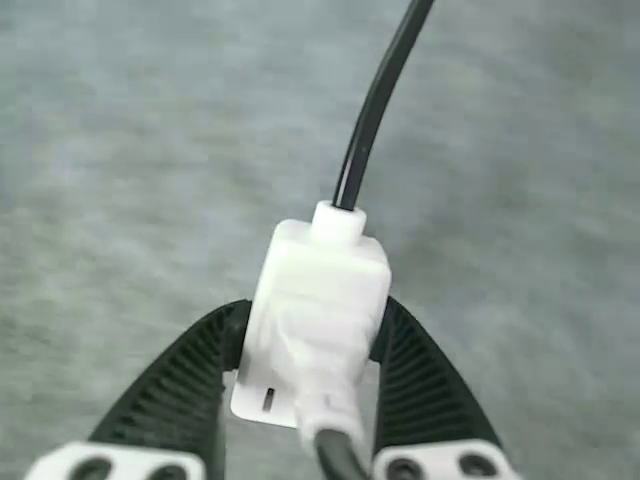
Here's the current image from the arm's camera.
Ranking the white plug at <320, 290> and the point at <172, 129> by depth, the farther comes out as the point at <172, 129>.
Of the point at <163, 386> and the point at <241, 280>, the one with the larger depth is the point at <241, 280>.
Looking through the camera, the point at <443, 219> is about 15.7 cm away.
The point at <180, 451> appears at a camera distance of 7.6 cm.
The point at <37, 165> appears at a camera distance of 15.1 cm.
